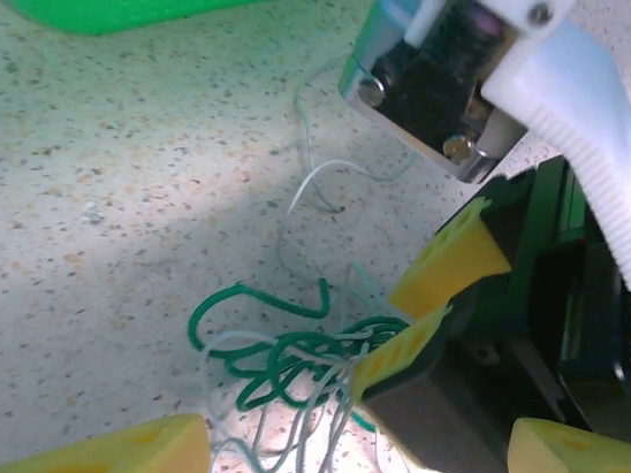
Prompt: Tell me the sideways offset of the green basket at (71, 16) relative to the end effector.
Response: left: 11.5 cm

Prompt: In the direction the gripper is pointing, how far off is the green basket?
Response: roughly 13.4 cm

